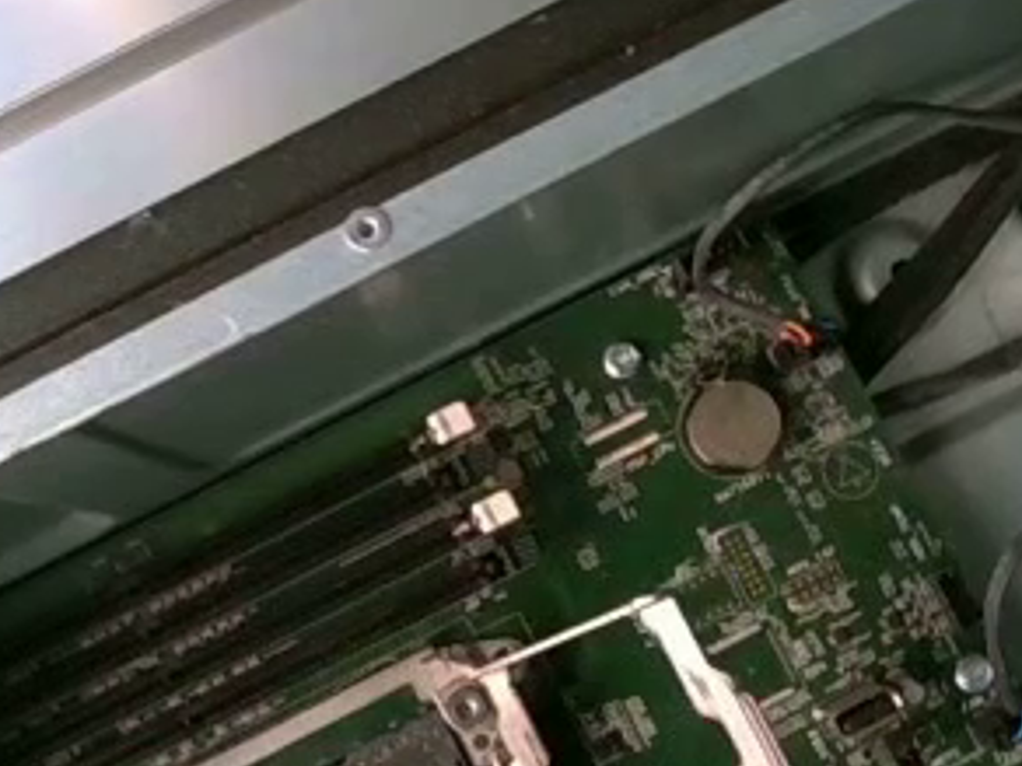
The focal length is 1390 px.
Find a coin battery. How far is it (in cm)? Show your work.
Pixel: (733, 417)
Edge pixels: (684, 424), (782, 424)
Apparent span = 782 - 684 = 98 px
True span ≈ 2.1 cm
Depth = focal length × true span / apparent span = 1390 × 2.1 / 98 = 29.8 cm
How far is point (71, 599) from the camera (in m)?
0.303
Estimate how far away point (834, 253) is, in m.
0.321
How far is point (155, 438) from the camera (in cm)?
23.7
